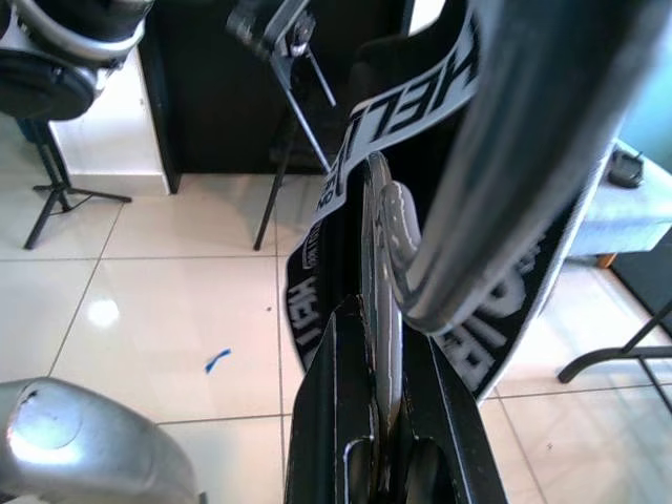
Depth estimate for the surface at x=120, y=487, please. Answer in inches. Roughly 17 inches.
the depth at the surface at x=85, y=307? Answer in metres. Roughly 1.12 metres.
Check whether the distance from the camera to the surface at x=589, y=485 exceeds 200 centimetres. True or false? False.
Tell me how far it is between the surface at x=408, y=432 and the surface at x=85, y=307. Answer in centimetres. Roughly 127 centimetres.
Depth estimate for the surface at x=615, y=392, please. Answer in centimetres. Roughly 108 centimetres.
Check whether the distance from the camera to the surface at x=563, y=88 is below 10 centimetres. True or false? True.
